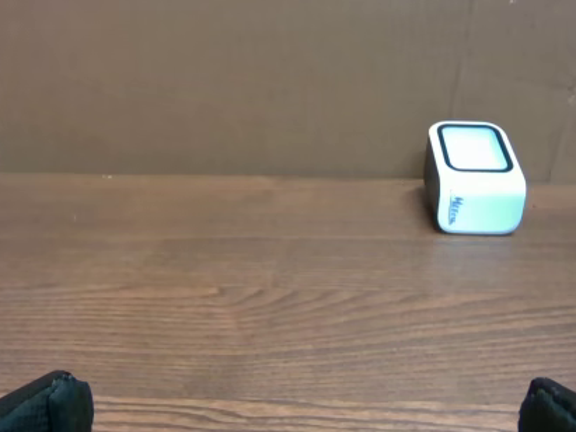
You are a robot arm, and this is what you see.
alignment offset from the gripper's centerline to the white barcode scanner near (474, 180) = right: 18.1 centimetres, then down: 8.3 centimetres
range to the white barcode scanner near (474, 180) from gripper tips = 42.8 centimetres
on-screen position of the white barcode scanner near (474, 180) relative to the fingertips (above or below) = above
